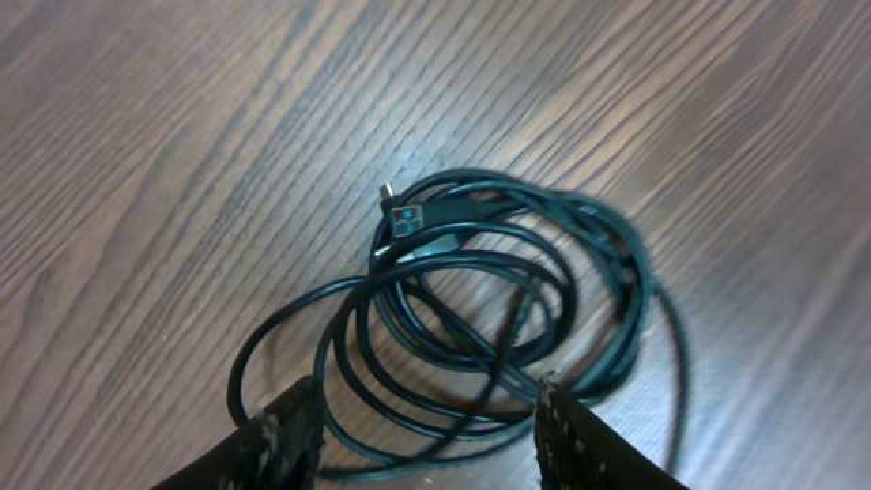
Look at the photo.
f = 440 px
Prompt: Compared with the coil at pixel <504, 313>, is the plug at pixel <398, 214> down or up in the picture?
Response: up

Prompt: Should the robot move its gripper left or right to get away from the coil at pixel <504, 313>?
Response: left

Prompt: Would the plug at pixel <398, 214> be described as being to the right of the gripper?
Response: no

